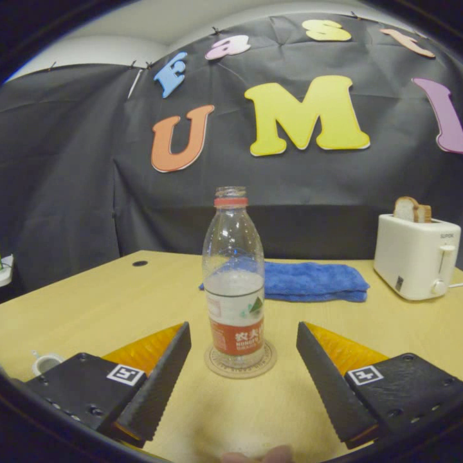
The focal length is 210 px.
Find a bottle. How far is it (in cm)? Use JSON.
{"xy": [231, 253], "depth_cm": 17.3}
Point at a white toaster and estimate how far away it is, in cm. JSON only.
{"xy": [417, 246], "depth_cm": 26.8}
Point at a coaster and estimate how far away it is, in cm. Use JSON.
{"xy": [240, 373], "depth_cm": 19.4}
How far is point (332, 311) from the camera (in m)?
0.323
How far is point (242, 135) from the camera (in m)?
0.560
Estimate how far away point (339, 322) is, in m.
0.289
